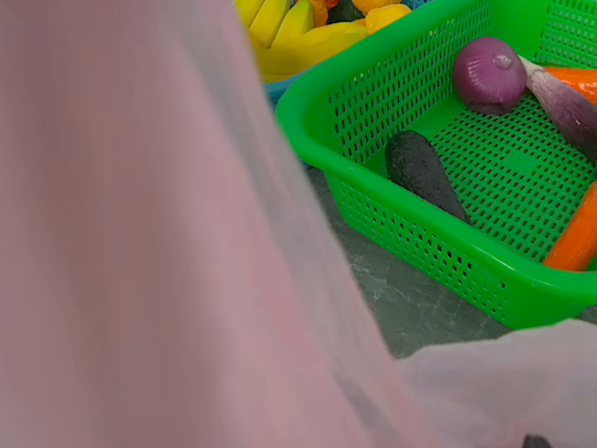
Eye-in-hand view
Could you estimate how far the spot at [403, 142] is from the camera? 36.6 centimetres
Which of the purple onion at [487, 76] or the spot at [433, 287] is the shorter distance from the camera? The spot at [433, 287]
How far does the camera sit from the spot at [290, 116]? 31.4 centimetres
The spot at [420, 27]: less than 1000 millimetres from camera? Yep
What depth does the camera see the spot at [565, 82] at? 41.2 centimetres
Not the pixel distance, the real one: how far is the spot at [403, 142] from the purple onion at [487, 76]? 11.7 centimetres
